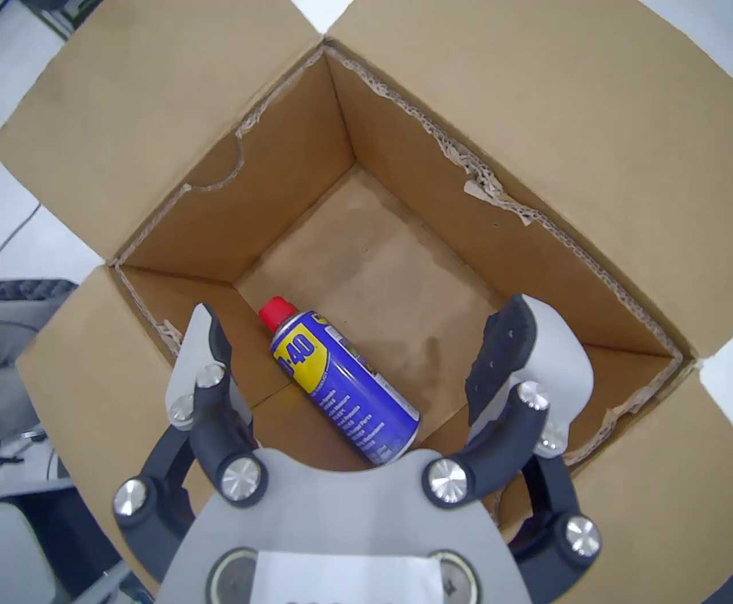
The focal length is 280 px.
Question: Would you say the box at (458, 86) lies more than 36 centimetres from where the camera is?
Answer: no

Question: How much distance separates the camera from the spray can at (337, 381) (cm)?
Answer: 24.5

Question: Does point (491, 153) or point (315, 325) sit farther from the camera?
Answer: point (315, 325)

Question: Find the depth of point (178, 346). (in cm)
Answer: 18.8

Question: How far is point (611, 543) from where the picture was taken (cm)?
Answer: 13.0

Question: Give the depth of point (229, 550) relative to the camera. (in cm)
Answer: 4.7

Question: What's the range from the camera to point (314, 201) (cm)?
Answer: 32.5

